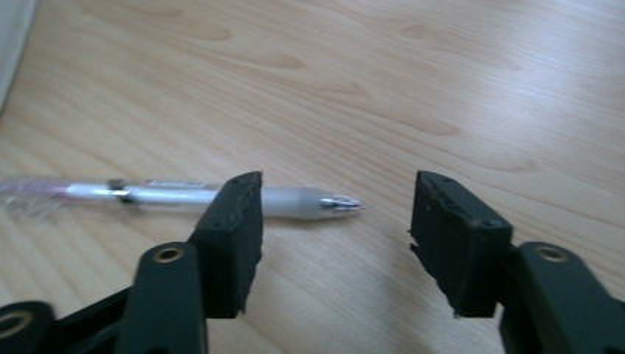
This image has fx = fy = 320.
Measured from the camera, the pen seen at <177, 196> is thirteen centimetres away.
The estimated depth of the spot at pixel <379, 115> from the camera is fifteen centimetres.
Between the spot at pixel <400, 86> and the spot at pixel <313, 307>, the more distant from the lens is the spot at pixel <400, 86>.
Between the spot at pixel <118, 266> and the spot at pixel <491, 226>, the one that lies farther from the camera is the spot at pixel <118, 266>.
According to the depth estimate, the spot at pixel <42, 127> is fifteen centimetres from the camera.
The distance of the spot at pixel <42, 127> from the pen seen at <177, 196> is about nine centimetres.
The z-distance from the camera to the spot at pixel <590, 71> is sixteen centimetres.
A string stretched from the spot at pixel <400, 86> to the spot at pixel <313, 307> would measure eleven centimetres.
